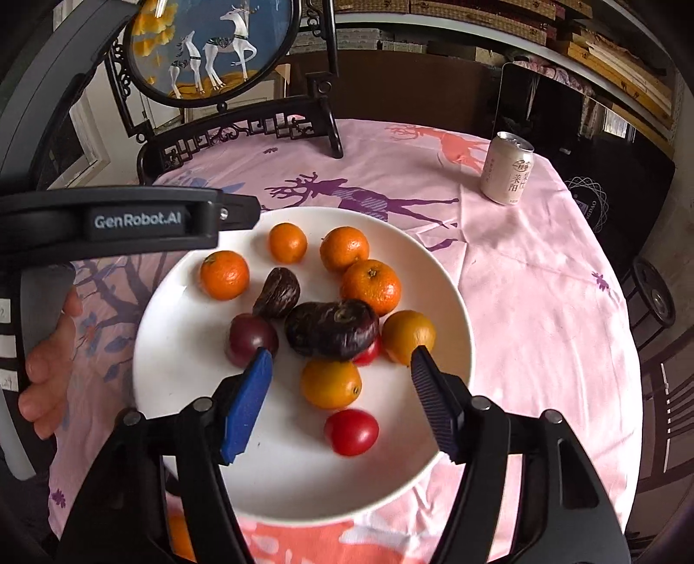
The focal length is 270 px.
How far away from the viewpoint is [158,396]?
0.151 meters

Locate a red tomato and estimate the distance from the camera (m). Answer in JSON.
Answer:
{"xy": [351, 432], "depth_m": 0.131}

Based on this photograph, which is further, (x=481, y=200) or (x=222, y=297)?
(x=481, y=200)

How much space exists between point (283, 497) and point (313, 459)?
0.033 m

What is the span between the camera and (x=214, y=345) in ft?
0.637

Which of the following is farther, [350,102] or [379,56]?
[350,102]

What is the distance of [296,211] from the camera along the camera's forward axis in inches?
9.72

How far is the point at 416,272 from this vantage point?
20.8 cm

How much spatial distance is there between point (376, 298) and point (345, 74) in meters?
1.040

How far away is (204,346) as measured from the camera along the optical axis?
0.194 m

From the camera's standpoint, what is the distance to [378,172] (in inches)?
13.67

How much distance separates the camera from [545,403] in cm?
14.9

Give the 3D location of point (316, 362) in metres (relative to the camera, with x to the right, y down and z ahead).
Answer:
(-0.016, 0.047, 0.153)

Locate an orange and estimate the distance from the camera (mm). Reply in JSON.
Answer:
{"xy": [331, 384], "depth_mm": 145}

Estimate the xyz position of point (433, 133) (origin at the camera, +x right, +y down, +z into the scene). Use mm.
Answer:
(177, -297, 448)

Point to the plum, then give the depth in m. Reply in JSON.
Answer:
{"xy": [252, 339], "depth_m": 0.160}

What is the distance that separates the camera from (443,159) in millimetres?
378

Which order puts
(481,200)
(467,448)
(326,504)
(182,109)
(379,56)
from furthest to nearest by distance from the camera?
(182,109)
(379,56)
(481,200)
(326,504)
(467,448)

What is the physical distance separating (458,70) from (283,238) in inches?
38.25

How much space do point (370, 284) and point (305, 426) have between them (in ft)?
0.352
